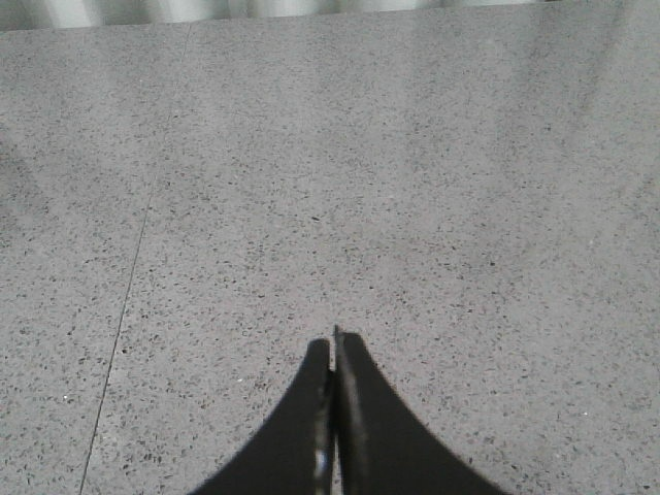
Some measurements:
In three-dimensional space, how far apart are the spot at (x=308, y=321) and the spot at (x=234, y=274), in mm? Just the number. 62
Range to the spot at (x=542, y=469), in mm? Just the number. 247
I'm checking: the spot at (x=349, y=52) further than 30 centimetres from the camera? yes
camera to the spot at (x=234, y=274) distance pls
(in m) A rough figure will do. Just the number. 0.33
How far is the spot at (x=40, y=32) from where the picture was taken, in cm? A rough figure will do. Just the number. 59
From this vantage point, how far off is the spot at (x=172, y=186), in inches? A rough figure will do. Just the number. 16
